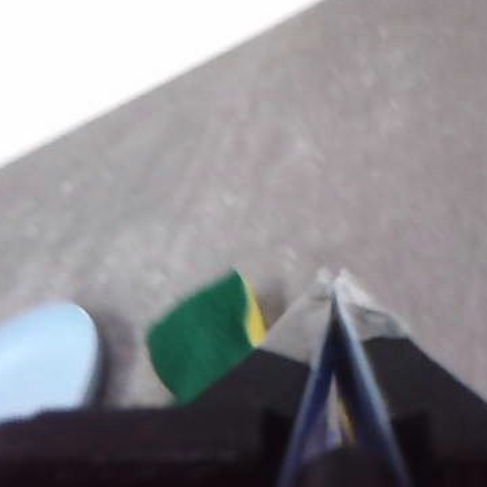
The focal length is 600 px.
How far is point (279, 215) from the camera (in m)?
0.45
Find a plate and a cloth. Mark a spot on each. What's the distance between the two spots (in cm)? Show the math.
Plate: at (2, 380), depth ~ 45.8 cm
Cloth: at (206, 351), depth ~ 32.1 cm
Difference across the image ~ 19.2 cm
Depth difference = 45.8 - 32.1 = 13.7 cm
Straight-line distance = sqrt(difference across the image**2 + depth difference**2) = sqrt(19.2**2 + 13.7**2) = 23.6 cm
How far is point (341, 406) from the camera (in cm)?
11.6
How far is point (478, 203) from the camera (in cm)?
34.9
